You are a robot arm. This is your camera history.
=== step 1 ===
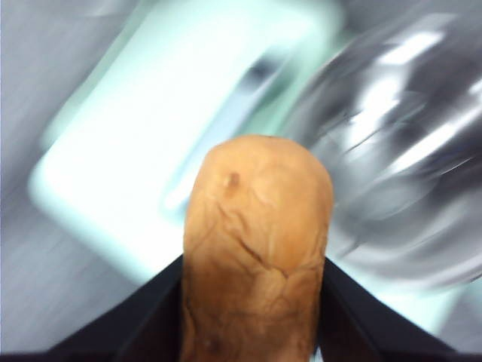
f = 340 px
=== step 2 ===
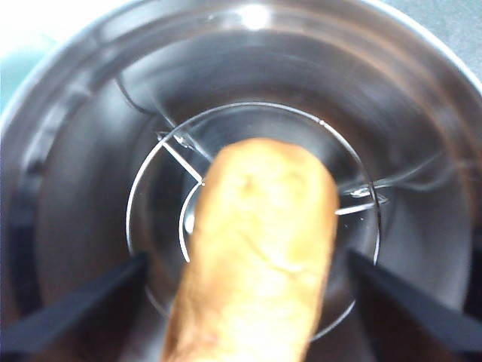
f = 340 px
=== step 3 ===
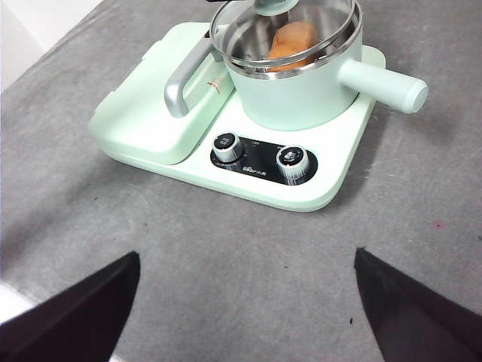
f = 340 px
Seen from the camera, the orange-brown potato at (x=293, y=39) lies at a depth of 374mm.
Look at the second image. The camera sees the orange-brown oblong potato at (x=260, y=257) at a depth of 102mm.
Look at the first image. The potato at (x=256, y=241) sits 93mm from the camera.
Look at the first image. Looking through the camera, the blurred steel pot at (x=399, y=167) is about 236mm away.
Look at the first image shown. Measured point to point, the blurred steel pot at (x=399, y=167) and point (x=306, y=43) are 128mm apart.
